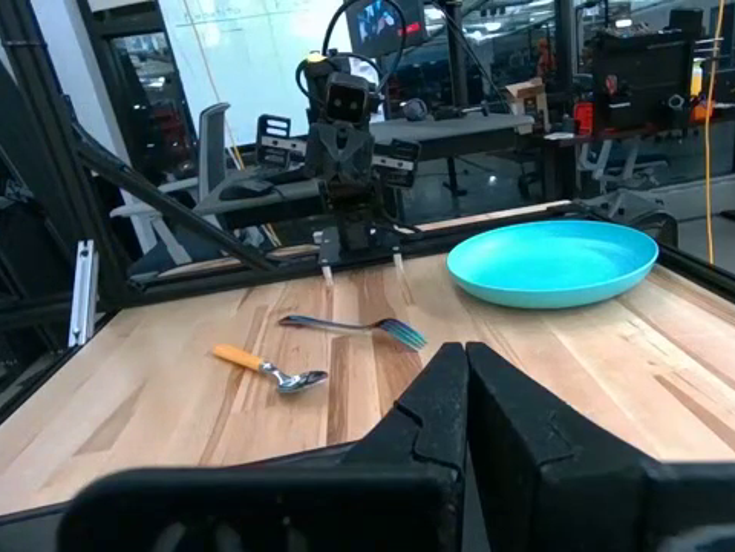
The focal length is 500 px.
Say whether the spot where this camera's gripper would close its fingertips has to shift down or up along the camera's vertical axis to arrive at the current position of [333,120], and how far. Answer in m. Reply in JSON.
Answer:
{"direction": "up", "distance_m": 0.198}

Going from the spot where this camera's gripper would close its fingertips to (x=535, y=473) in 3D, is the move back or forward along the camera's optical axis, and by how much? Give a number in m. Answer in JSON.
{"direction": "back", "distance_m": 0.049}

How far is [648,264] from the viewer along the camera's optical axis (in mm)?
507

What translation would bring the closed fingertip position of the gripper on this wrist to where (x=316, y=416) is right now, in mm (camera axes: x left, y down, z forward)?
(65, 100, 321)

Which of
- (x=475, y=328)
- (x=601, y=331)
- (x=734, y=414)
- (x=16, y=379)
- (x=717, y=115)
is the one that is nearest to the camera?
(x=734, y=414)

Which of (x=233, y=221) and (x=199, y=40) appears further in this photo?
(x=199, y=40)

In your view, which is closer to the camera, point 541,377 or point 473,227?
point 541,377

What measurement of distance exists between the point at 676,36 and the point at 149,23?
324.1 centimetres

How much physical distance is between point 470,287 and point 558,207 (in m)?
0.36

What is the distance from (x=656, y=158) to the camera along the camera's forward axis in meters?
3.46

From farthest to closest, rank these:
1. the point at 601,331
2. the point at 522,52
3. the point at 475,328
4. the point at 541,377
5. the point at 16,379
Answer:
the point at 522,52 > the point at 16,379 > the point at 475,328 > the point at 601,331 > the point at 541,377

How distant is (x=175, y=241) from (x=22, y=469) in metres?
1.73

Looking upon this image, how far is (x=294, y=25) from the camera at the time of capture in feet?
10.20

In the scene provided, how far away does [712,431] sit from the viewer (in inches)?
12.44

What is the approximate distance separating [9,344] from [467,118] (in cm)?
281.8

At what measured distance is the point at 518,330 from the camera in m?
0.50

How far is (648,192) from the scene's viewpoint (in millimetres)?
3518

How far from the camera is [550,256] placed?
0.66m

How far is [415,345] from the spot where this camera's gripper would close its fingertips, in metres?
0.40

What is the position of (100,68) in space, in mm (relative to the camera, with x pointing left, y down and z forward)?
(1745, -1365, 3456)

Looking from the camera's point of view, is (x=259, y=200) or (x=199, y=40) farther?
(x=199, y=40)

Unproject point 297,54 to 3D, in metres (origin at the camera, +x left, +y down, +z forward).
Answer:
(0.425, -1.379, 3.155)

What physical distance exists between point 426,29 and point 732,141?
4.34 metres

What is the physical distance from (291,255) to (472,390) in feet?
2.47

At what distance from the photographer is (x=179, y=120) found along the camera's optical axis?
11.851 ft

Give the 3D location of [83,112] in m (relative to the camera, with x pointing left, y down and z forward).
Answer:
(1.774, -1.026, 3.317)

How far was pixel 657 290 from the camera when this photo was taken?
1.716 ft
